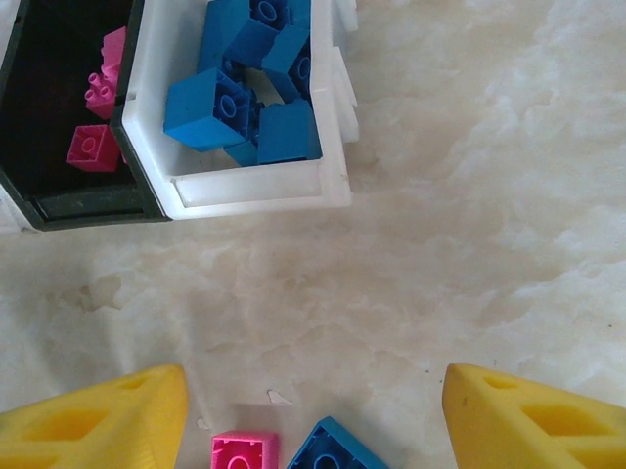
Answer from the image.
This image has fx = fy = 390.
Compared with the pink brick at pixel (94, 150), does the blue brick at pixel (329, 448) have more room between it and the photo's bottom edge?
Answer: No
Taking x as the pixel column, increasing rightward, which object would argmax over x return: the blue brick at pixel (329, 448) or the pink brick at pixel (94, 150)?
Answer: The blue brick
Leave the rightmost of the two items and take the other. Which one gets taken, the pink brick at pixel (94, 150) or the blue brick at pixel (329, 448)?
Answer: The pink brick
